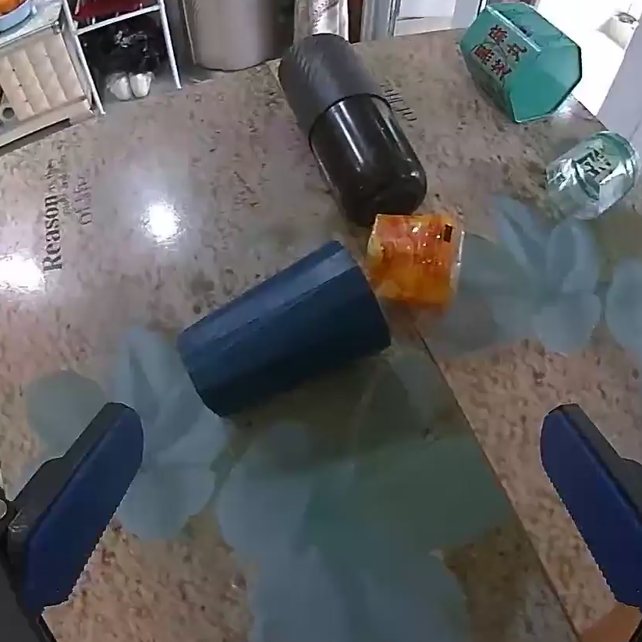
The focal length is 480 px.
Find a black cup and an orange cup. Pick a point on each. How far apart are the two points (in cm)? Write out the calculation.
Black cup: at (352, 136), depth ≈ 34.6 cm
Orange cup: at (412, 258), depth ≈ 29.9 cm
Gap across the image ≈ 10.0 cm
Depth gap = 34.6 - 29.9 = 4.7 cm
Straight-line distance = sqrt(gap across the image^2 + depth gap^2) = sqrt(10.0^2 + 4.7^2) = 11.0 cm
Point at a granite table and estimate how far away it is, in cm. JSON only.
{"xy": [172, 159], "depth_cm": 41.4}
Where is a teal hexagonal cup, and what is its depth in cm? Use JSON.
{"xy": [523, 62], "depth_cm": 39.8}
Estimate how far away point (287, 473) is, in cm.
28.1
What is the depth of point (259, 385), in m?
0.269
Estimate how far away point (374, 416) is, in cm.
30.4
